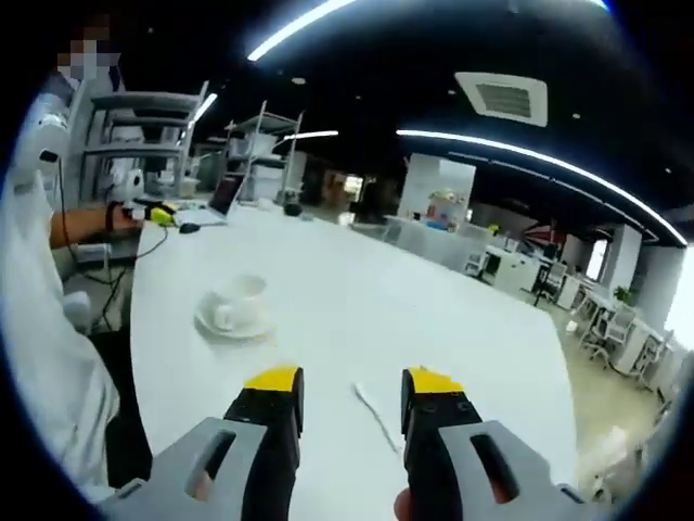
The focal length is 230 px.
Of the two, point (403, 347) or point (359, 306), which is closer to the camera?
point (403, 347)

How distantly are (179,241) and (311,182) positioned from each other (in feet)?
17.347

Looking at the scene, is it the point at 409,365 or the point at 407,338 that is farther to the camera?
the point at 407,338

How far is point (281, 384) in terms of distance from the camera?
0.087 metres

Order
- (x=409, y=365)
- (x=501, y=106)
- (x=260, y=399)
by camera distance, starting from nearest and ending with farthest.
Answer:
(x=260, y=399), (x=409, y=365), (x=501, y=106)

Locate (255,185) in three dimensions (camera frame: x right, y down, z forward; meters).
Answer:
(-1.215, -0.974, 2.588)

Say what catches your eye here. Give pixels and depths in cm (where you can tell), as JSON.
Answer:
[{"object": "laptop", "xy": [222, 200], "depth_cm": 100.2}, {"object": "white shirt", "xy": [43, 326]}, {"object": "spoon", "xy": [375, 413], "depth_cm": 24.1}, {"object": "mouse", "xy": [190, 229], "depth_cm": 72.9}]

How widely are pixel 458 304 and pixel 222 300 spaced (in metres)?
0.622

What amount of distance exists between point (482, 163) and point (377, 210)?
2.825 meters

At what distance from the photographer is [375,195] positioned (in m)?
5.384

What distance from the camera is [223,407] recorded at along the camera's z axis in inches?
7.53

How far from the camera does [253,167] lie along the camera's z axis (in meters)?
2.530

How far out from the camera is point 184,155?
1691 millimetres

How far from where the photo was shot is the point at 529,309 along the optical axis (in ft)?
2.328

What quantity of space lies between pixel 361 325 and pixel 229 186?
1002 mm

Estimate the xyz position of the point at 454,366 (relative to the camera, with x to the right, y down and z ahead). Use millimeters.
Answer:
(187, 188, 354)

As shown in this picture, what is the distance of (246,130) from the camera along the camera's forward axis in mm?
2794

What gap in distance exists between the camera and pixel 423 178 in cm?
499.3
